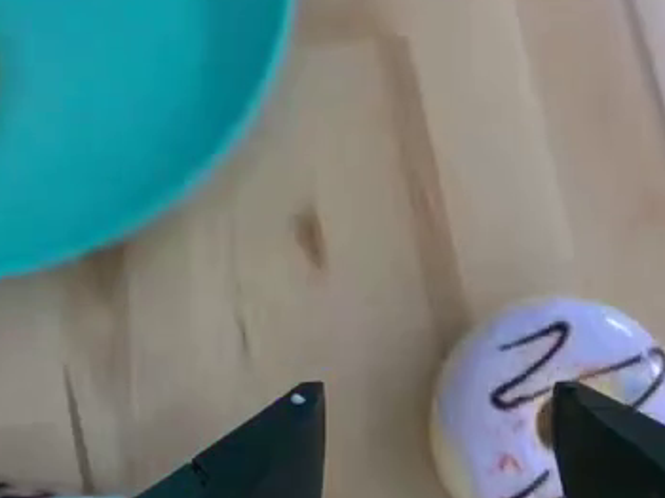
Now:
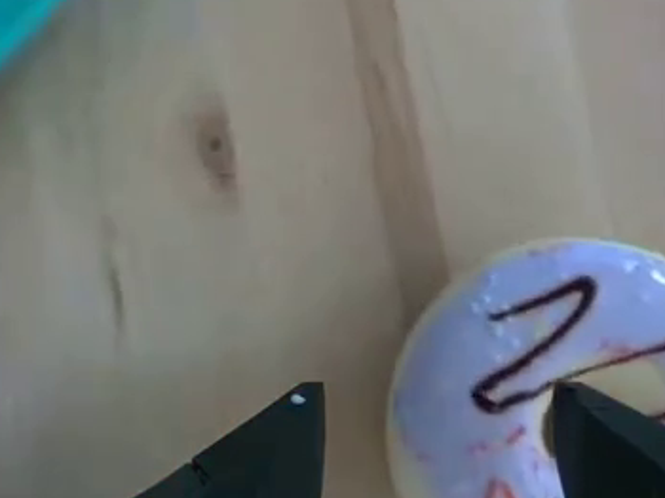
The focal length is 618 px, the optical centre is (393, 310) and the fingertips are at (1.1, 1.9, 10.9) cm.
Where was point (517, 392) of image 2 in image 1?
[519, 396]
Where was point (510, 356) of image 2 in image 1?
[514, 373]
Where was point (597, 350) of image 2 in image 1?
[571, 369]
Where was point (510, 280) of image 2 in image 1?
[513, 324]
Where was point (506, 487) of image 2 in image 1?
[513, 459]
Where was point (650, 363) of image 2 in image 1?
[607, 378]
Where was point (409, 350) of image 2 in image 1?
[445, 370]
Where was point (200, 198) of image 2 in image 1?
[304, 273]
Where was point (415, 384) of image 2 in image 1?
[450, 392]
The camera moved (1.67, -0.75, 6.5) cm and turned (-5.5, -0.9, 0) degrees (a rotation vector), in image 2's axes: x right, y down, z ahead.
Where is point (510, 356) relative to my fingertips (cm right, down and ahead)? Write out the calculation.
Same point in image 1: (514, 373)
Lens distortion: small
Corrected for the turn = (514, 373) rotated by (5.5, 0.9, 0) degrees = (523, 314)
Parallax in y = 314 - 356 = -42 px
Pixels from centre = 314 - 310 = 4 px
Depth = (focal length * move down - pixels from centre * move ahead) / parallax = (618 * (-0.75) - 4 * 6.5) / (-42) = (-463.5 - 26) / (-42) = -489.5 / (-42) = 11.7 cm
Right of the camera = (x - centre x) * depth / focal length = (510 - 393) * 11.7 / 618 = 2.2 cm
Down from the camera = (y - centre y) * depth / focal length = (356 - 310) * 11.7 / 618 = 0.9 cm
Offset = (right, down, depth) - fingertips = (2.2, 0.9, 11.7) - (1.1, 1.9, 10.9) = (1.1, -1.0, 0.8) cm
Between the fingers? maybe
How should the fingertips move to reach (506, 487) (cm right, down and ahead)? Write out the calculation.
Same point in image 1: (513, 459)
Lens distortion: small
Corrected for the turn = (513, 459) rotated by (5.5, 0.9, 0) degrees = (521, 398)
Parallax in y = 398 - 487 = -89 px
Pixels from centre = 398 - 310 = 88 px
Depth = (focal length * move down - pixels from centre * move ahead) / parallax = (618 * (-0.75) - 88 * 6.5) / (-89) = (-463.5 - 572) / (-89) = -1035.5 / (-89) = 11.6 cm
Right of the camera = (x - centre x) * depth / focal length = (506 - 393) * 11.6 / 618 = 2.1 cm
Down from the camera = (y - centre y) * depth / focal length = (487 - 310) * 11.6 / 618 = 3.3 cm
Offset = (right, down, depth) - fingertips = (2.1, 3.3, 11.6) - (1.1, 1.9, 10.9) = (1.0, 1.4, 0.7) cm
Between the fingers? maybe
